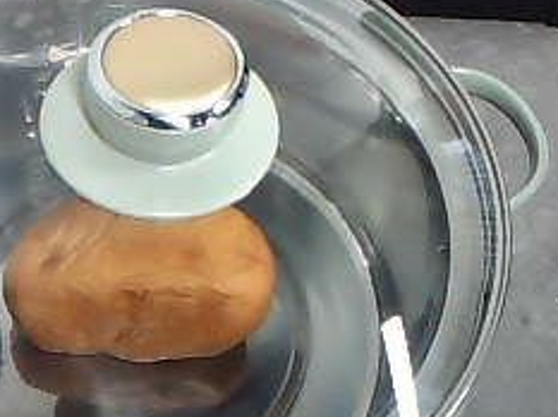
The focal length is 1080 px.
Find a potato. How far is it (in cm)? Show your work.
Pixel: (99, 279)
Edges: (5, 274), (273, 290)
Size in pixels = √((273 − 5)² + (290 − 274)²) = 268 px
Real size ≈ 9.3 cm
Depth = focal length × real size ÷ size in pixels = 1080 × 9.3 ÷ 268 = 37.5 cm
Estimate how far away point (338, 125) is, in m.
0.45
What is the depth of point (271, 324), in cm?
44.9
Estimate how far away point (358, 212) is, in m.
0.46
